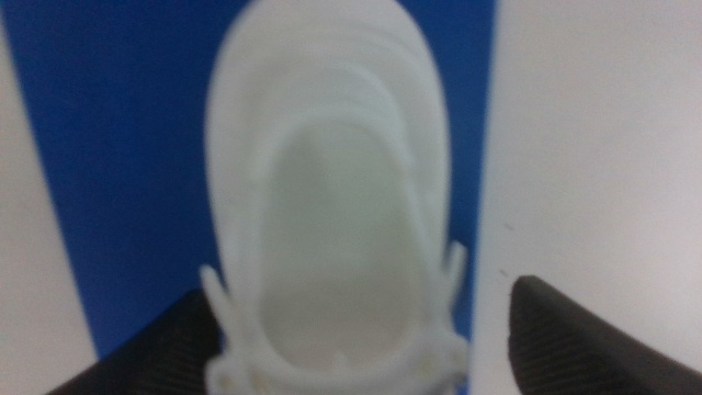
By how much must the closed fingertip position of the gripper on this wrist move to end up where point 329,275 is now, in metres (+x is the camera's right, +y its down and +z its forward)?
(-0.009, -0.011, 0.009)

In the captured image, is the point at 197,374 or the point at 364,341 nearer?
the point at 197,374

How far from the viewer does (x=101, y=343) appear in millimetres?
142

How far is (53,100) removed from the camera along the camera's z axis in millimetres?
120

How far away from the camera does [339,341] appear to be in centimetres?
13.2

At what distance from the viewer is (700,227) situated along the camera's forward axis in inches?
5.18

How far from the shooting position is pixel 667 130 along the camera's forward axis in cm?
12.3

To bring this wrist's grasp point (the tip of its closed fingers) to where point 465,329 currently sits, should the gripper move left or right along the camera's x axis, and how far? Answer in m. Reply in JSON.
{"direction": "right", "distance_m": 0.029}

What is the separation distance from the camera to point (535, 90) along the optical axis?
12.0 cm

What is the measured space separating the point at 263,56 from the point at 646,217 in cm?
10.6

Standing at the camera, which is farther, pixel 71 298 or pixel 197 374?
pixel 71 298

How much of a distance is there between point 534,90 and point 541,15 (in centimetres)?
1.7

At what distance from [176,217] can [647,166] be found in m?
0.12

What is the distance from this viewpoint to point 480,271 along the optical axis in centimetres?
13.6

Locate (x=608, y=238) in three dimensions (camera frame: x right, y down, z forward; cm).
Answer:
(6.8, 1.1, 13.3)

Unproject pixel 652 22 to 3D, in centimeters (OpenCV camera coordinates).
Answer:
(6.9, -4.0, 11.5)

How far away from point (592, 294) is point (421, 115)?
71 millimetres

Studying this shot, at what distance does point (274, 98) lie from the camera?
118mm

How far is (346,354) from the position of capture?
133mm

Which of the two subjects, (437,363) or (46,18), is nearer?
(46,18)

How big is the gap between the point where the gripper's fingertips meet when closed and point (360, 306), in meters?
0.01

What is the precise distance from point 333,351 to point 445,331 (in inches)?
1.26

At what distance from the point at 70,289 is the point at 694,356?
7.03 inches

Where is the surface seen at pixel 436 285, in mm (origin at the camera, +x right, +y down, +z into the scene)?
(23, 24, 134)

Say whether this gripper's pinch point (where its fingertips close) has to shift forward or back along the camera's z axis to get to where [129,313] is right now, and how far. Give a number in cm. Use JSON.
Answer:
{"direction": "forward", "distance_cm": 2.0}
